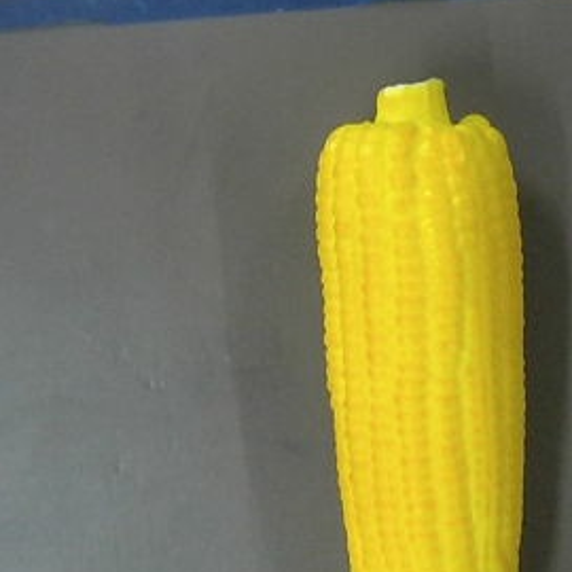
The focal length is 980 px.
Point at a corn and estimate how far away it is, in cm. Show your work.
Pixel: (416, 195)
Opposite edges: (335, 448), (521, 434)
Size in pixels = √((521 − 335)² + (448 − 434)²) = 187 px
Physical size ≈ 4.6 cm
Distance from the camera = focal length × physical size / size in pixels = 980 × 4.6 / 187 = 24.1 cm
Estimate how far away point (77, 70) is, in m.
0.260
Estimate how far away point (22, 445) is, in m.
0.273
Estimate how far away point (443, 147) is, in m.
0.227
